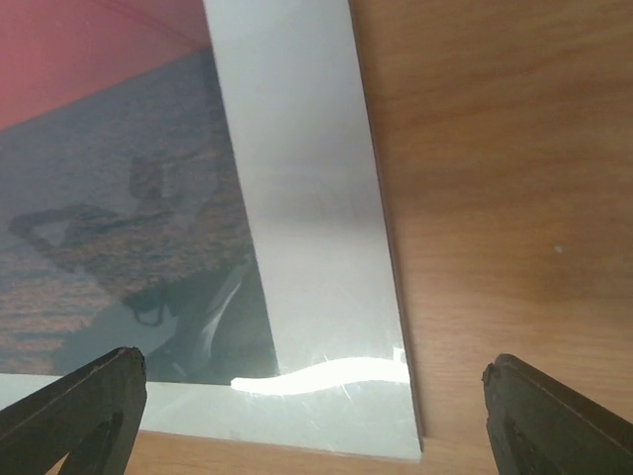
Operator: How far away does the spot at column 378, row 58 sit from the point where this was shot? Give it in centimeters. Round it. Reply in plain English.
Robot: As far as I can tell, the spot at column 378, row 58 is 12 centimetres from the camera.
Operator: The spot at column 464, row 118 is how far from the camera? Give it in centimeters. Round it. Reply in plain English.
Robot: From the lens, the spot at column 464, row 118 is about 12 centimetres away.
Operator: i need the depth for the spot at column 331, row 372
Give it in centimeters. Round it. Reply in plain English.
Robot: The estimated depth of the spot at column 331, row 372 from the camera is 15 centimetres.
